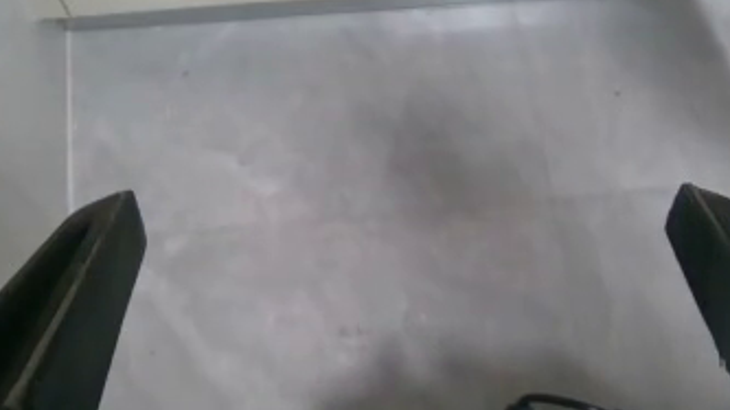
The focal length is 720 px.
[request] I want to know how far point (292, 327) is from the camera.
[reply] about 78.1 centimetres
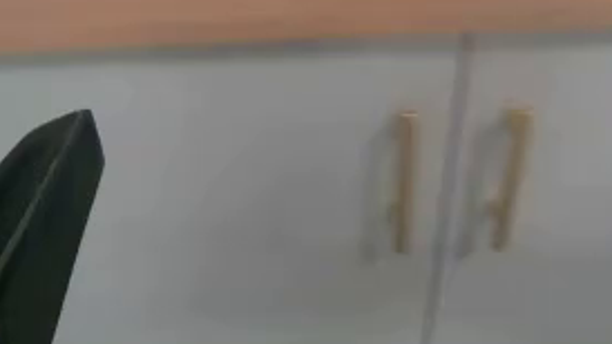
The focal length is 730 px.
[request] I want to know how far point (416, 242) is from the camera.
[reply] about 62.8 centimetres
